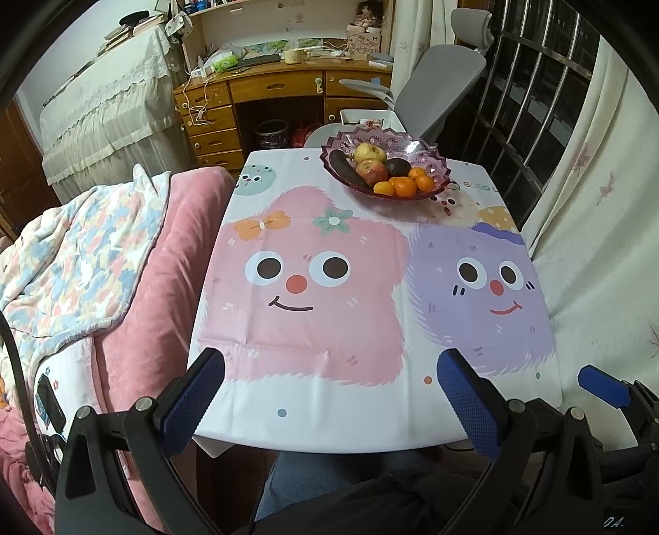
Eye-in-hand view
Point column 492, row 287 appears at a camera distance of 40.2 centimeters.
The distance from the camera to point column 307, row 288 is 40.7 centimeters.
From the viewpoint of this photo, point column 302, row 447 is 28.9 centimeters away.
